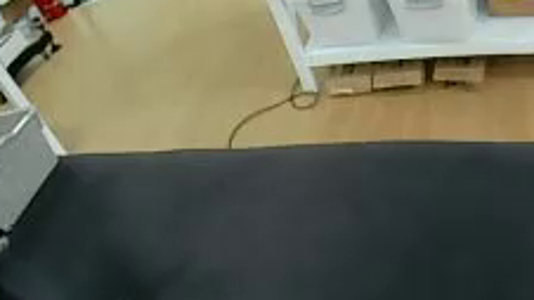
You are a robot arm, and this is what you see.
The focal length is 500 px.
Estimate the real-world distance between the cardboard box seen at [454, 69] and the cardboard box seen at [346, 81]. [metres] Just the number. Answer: 0.405
